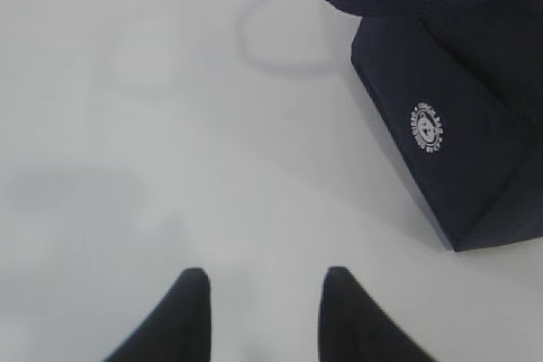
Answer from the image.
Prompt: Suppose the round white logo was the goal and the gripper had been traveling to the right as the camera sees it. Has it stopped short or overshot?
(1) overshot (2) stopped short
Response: 2

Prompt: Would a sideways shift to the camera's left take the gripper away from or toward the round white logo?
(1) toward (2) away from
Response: 2

